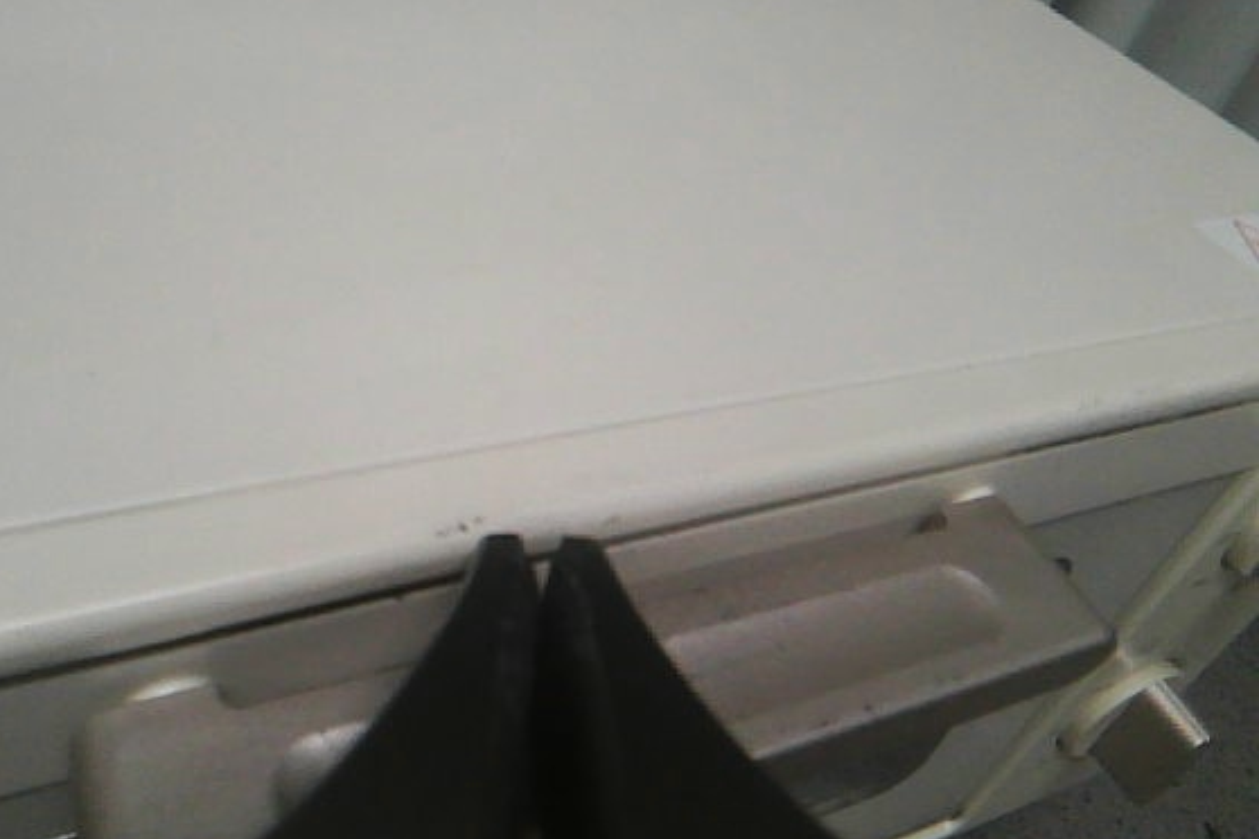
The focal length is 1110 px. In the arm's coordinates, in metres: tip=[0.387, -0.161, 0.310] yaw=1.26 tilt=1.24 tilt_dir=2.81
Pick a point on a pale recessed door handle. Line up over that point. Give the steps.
Pale recessed door handle: at (808, 637)
Where the gripper would land: (531, 643)
Gap right in the picture ≈ 0.035 m
Gap up in the picture ≈ 0.010 m
Picture right, in the arm's axes = (cos(yaw), sin(yaw)) = (cos(1.26), sin(1.26)) = (0.306, 0.952)
Picture up, in the arm's axes = (-sin(yaw), cos(yaw)) = (-0.952, 0.306)
Move = gap right × picture right + gap up × picture up = 0.035 × (0.306, 0.952) + 0.010 × (-0.952, 0.306) = (0.001, 0.036) m
Goal = tip + move = (0.387, -0.161) + (0.001, 0.036) = (0.388, -0.125) m
Distance to move = √(0.001² + 0.036²) = 0.036 m
Lined up to begin with (within 0.02 m)? 0.036 ≥ 0.02, so no
